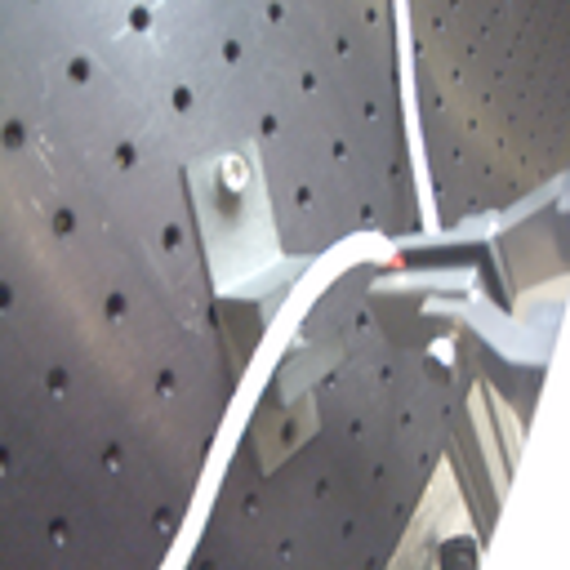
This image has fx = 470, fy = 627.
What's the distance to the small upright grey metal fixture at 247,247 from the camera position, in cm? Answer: 15.9cm
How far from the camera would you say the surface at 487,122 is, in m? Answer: 0.262m
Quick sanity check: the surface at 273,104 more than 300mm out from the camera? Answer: No
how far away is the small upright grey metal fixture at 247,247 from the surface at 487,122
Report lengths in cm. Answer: 18.2cm
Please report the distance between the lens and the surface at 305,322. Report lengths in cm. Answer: 17.9cm
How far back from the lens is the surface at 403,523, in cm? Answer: 21.9cm
